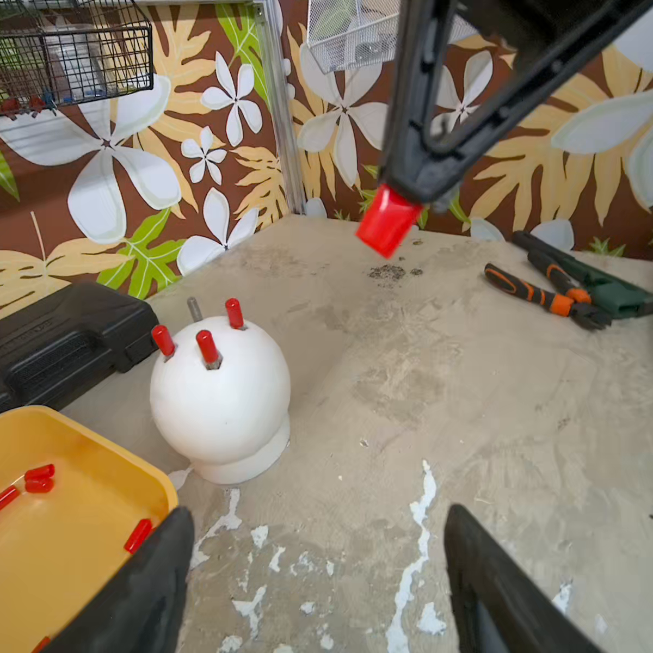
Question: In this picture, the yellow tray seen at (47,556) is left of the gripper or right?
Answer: From the hand's current position, the yellow tray seen at (47,556) is to the left.

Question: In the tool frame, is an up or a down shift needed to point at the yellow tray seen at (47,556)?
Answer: For pointing at the yellow tray seen at (47,556), the required vertical shift in the tool frame is down.

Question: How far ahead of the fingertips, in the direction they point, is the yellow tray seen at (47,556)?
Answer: The approach-axis offset between the TCP and the yellow tray seen at (47,556) is 4.5 inches.

